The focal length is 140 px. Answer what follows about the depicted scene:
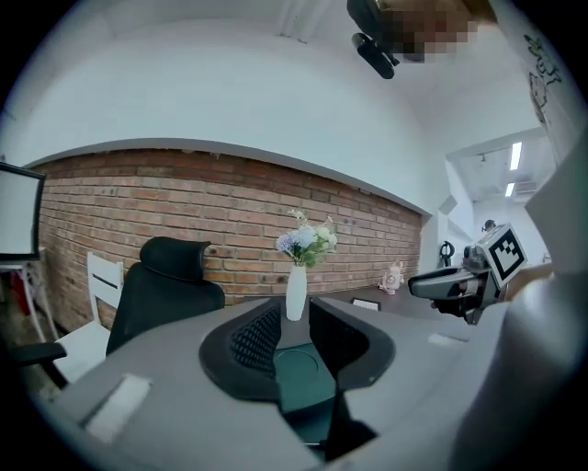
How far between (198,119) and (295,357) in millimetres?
871

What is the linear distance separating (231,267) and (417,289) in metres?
0.665

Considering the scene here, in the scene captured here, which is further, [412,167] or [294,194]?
[412,167]

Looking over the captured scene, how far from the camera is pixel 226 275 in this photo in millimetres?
595

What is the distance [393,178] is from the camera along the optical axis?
0.821 metres

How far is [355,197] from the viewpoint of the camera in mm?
859

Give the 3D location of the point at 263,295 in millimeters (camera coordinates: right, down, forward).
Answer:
(-163, 324, 649)

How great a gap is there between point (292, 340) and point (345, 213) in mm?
724

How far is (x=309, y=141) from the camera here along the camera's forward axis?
59.6cm

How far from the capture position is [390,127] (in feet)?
2.811

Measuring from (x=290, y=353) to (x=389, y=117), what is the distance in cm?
163.7

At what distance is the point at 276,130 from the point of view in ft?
1.773

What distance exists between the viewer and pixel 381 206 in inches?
37.58

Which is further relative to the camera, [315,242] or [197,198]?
[197,198]

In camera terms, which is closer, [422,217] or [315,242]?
[315,242]

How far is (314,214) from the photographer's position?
0.755m

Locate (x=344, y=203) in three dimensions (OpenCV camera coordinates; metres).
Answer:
(0.302, -0.172, 0.826)

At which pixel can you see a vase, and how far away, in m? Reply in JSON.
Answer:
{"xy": [296, 292], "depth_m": 0.473}
